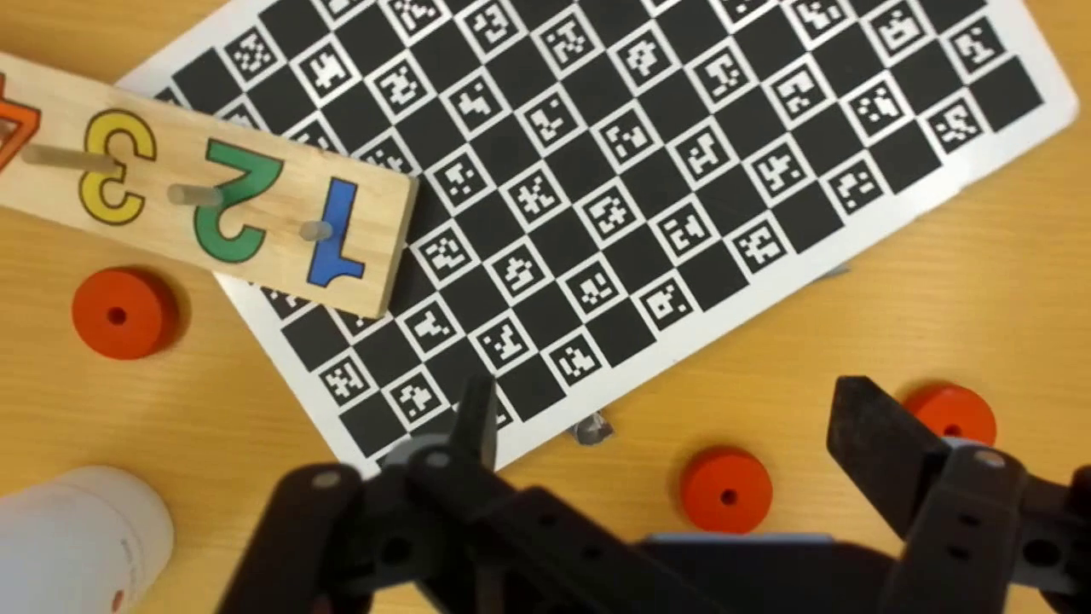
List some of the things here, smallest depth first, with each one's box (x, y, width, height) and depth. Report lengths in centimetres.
wooden number peg board: [0, 54, 417, 263]; 21.1 cm
white cylindrical container: [0, 466, 174, 148]; 22.0 cm
black and white checkerboard: [122, 0, 955, 472]; 23.0 cm
red wooden disc: [72, 269, 107, 91]; 24.7 cm
red wooden disc: [903, 384, 94, 62]; 25.0 cm
red wooden disc: [680, 447, 93, 87]; 25.5 cm

